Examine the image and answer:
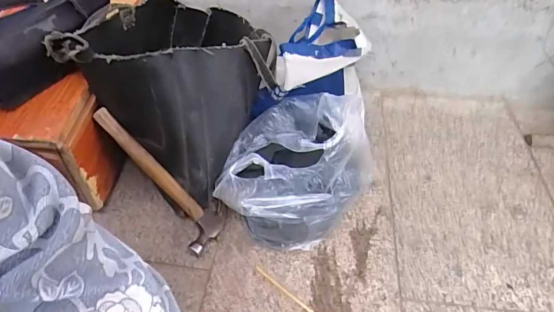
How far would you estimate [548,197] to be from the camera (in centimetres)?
70.1

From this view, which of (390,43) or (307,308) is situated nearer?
(307,308)

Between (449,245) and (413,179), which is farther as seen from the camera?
(413,179)

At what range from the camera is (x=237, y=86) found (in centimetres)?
66.1

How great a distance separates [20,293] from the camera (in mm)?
191

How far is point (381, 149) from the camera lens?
79.9 centimetres

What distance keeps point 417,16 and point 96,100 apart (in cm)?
64.4

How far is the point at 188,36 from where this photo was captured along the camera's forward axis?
2.493 feet

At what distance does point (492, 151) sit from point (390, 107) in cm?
23.4

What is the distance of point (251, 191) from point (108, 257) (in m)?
0.38

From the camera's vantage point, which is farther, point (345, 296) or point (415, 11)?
point (415, 11)

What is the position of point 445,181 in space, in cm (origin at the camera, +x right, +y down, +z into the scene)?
(33.0, 5.0, 73.6)

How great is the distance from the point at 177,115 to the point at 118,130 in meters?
0.11

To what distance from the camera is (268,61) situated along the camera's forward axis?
77.6cm

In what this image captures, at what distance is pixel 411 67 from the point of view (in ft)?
2.89

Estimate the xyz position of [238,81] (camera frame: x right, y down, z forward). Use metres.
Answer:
(-0.068, -0.130, 0.655)

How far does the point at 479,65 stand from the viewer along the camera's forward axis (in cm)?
84.1

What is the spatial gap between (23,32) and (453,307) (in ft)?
2.48

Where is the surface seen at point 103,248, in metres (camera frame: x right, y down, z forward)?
(-0.113, 0.061, 0.246)

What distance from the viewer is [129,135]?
0.63 m

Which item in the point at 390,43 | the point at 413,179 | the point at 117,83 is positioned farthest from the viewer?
the point at 390,43

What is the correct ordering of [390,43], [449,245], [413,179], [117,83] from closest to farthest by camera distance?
[117,83], [449,245], [413,179], [390,43]

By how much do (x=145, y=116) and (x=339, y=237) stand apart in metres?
0.38
